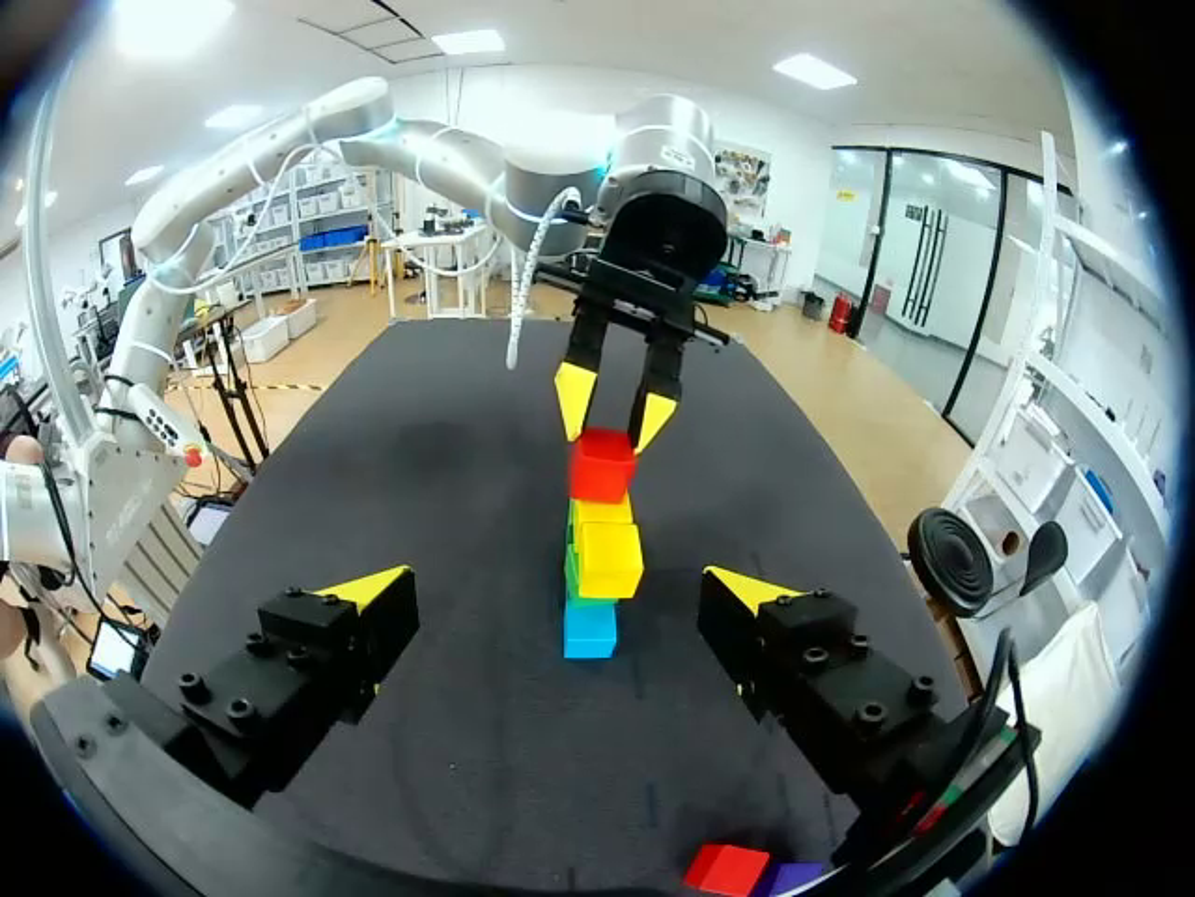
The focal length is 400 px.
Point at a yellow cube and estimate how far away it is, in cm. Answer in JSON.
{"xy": [607, 546], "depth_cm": 19.6}
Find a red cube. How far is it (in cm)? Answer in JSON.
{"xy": [604, 456], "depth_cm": 20.9}
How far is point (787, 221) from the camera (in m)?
3.770
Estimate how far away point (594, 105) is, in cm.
300.3
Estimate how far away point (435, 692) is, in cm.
19.5
